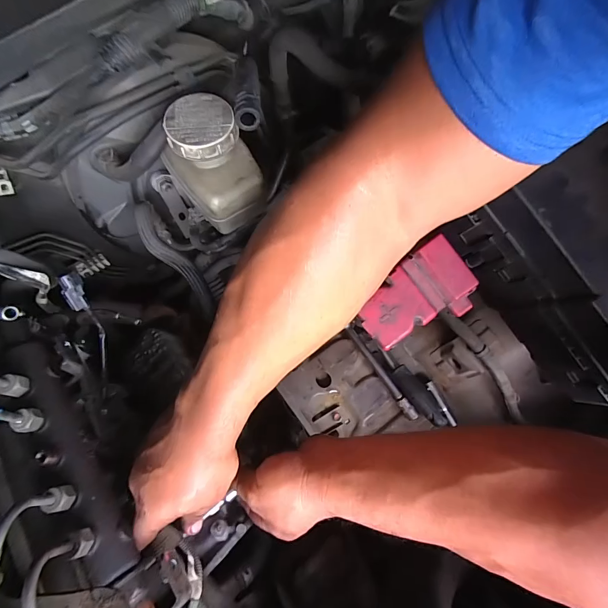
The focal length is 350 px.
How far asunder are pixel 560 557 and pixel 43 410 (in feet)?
1.28

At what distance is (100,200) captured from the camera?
1.211 feet

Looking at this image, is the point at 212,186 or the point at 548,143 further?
the point at 212,186

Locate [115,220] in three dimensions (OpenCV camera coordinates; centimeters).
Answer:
(-20.9, -9.3, 38.8)

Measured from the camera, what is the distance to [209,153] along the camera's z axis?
0.27m

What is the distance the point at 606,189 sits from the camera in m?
0.29

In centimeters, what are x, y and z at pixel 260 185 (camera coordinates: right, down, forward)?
(-3.7, -10.3, 30.2)

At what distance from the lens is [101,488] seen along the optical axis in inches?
11.30

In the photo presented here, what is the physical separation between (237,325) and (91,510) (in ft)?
0.61

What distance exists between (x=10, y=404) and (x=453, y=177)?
372mm

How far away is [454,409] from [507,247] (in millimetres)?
248

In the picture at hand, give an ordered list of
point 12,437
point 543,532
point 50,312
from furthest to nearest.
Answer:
point 50,312
point 12,437
point 543,532

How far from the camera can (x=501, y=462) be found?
0.799 feet

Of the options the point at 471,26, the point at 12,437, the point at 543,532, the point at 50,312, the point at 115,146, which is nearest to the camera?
the point at 471,26

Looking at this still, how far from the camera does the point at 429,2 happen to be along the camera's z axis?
31.8 cm

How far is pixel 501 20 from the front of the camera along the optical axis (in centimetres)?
14.8

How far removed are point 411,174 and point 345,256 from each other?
60mm

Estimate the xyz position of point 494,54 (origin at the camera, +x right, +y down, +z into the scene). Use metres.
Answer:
(0.083, -0.108, 0.151)

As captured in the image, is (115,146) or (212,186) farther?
(115,146)

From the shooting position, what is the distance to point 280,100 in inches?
15.11

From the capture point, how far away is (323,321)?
0.794 feet

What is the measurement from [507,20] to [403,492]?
286 mm
